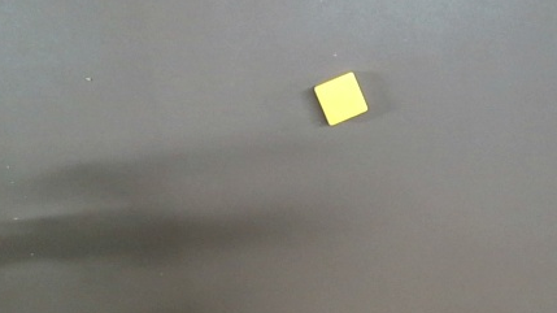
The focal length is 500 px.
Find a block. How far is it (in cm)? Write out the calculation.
Location: (340, 96)
Endpoints: (318, 108), (361, 90)
Apparent span = √((361 - 318)² + (108 - 90)²) = 47 px
Actual span ≈ 5.6 cm
Depth = focal length · actual span / apparent span = 500 · 5.6 / 47 = 59.6 cm
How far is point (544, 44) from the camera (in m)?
0.626
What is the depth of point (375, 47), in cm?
62.8
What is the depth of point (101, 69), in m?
0.637
